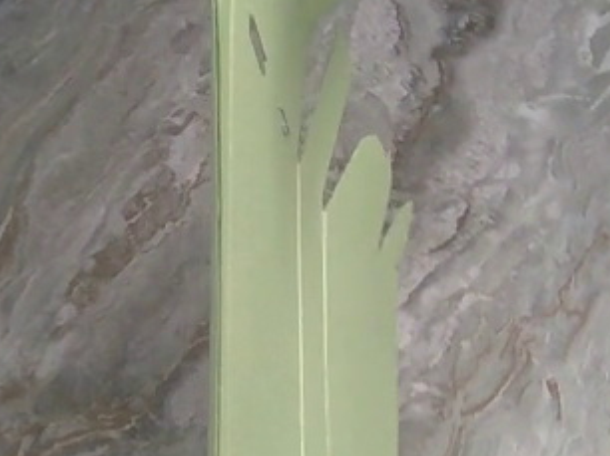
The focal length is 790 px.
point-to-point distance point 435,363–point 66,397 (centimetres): 23.5
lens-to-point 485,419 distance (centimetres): 44.2
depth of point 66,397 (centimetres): 49.2
